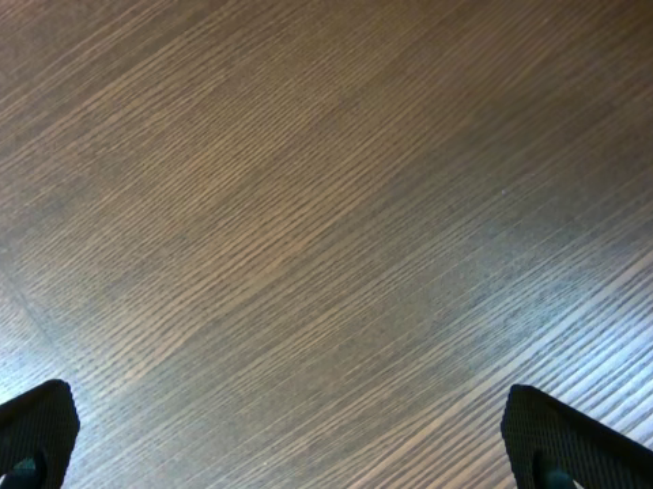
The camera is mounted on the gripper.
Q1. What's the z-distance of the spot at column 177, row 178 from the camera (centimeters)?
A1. It's roughly 24.1 centimeters from the lens.

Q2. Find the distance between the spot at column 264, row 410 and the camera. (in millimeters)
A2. About 245 millimeters.

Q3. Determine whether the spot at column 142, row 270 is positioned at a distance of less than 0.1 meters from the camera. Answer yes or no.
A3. no

